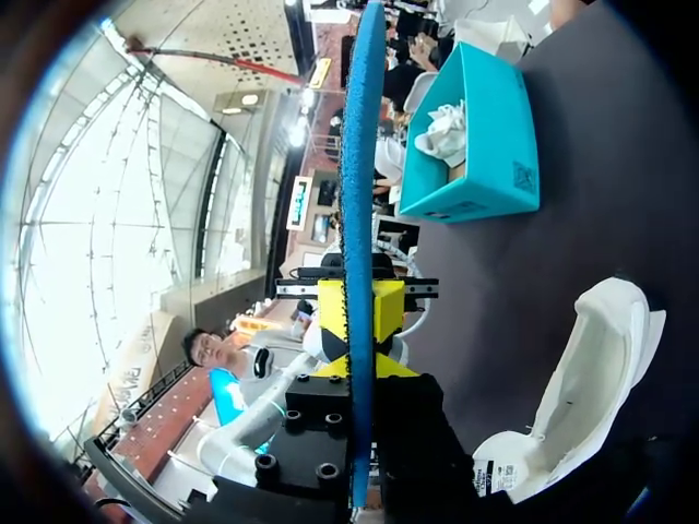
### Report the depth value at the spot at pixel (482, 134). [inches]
9.6 in

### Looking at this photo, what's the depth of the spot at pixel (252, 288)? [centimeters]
675.1 cm

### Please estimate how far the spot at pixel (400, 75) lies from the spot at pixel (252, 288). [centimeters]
707.5 cm

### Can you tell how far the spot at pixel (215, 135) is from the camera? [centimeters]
454.2 cm

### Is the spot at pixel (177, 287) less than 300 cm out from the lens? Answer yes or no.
no

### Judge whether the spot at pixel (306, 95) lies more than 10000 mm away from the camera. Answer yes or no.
no

